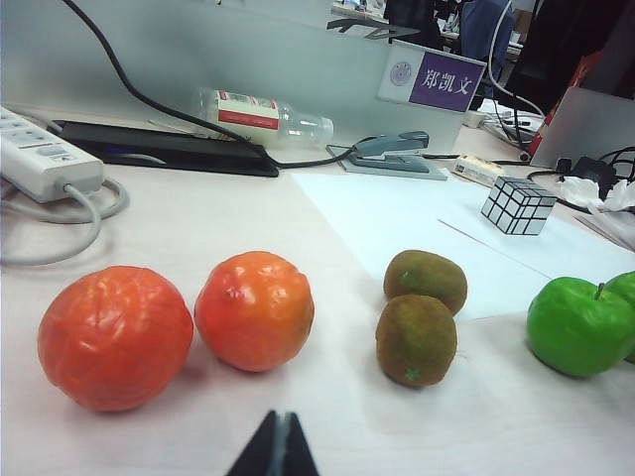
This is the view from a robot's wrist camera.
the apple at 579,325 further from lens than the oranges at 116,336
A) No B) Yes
B

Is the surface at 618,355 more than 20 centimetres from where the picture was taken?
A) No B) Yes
B

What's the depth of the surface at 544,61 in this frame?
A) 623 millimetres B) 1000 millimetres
B

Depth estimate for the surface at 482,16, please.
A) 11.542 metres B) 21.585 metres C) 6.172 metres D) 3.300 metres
D

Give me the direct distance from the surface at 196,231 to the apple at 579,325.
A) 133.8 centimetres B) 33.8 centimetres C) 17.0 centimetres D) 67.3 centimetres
B

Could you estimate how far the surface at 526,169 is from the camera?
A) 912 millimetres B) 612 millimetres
A

